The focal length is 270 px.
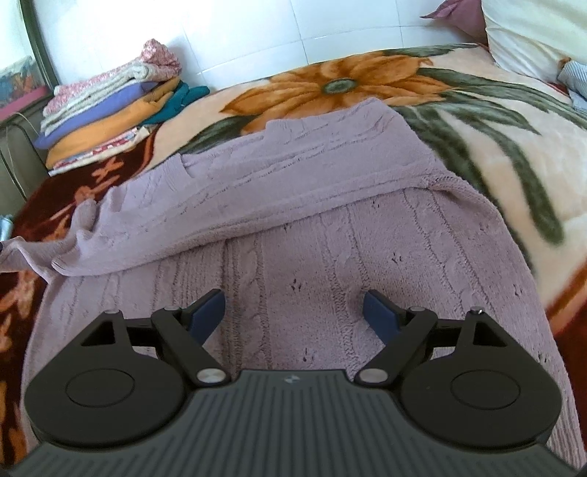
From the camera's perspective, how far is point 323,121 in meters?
0.327

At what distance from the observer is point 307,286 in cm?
16.8

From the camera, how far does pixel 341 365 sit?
0.130 meters

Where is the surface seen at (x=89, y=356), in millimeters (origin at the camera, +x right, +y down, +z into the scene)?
(-54, 33, 52)

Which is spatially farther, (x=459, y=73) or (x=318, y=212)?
(x=459, y=73)

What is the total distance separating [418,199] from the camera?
189 millimetres

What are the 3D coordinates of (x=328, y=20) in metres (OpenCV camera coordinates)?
(0.108, -0.636, 0.647)

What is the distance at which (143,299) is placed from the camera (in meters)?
0.188

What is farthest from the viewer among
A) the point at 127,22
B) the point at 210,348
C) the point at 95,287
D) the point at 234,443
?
the point at 127,22

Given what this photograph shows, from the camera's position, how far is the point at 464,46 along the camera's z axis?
0.540m

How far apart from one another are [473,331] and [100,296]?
0.273m

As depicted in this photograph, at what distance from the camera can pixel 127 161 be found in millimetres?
547

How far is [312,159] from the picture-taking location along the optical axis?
9.81 inches

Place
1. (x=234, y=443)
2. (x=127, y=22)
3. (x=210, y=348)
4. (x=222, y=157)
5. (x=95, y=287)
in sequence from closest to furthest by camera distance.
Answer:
(x=234, y=443)
(x=210, y=348)
(x=95, y=287)
(x=222, y=157)
(x=127, y=22)

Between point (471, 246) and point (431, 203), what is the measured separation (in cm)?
4.6

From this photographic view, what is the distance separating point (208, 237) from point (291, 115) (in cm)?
35.5

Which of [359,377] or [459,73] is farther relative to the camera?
[459,73]

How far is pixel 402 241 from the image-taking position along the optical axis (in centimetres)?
17.2

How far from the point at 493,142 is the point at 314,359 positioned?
26.1 centimetres

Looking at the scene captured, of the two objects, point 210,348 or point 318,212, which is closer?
point 210,348

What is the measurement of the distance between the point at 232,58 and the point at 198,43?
124mm

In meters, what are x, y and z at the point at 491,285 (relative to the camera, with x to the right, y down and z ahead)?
(0.122, 0.034, 0.134)

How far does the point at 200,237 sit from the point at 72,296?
17.2 centimetres
